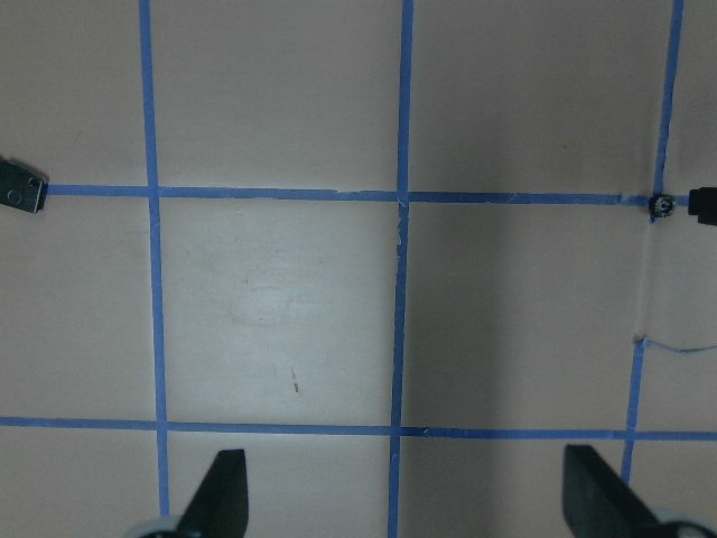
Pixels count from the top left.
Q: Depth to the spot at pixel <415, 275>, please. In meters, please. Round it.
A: It's about 0.51 meters away.
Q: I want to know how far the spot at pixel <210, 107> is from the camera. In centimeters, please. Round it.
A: It's about 49 centimeters away.
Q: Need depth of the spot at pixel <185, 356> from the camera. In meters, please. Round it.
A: Looks like 0.53 meters.
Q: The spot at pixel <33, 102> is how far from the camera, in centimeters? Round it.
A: The camera is 49 centimeters from the spot at pixel <33, 102>.
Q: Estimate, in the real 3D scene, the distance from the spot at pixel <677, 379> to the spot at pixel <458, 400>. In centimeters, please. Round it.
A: Estimated: 22 centimeters.
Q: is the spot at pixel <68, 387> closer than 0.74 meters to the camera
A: yes
